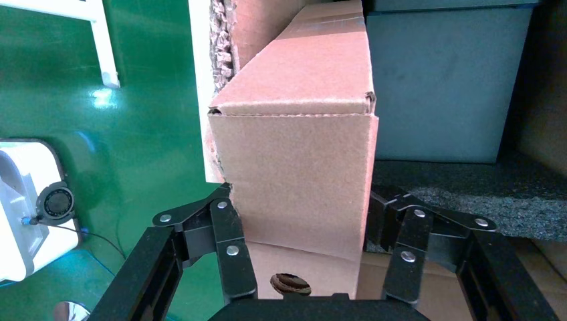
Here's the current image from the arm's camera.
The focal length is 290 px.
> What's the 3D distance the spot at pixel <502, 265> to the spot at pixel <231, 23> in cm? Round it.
about 18 centimeters
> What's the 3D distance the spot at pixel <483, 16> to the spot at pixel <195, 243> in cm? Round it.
about 37 centimeters
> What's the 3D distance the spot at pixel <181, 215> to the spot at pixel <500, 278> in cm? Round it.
about 11 centimeters
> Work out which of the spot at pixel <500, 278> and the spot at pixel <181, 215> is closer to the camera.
the spot at pixel <500, 278>
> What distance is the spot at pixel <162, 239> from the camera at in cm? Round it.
about 10 centimeters
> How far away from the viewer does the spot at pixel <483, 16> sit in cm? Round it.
about 31 centimeters
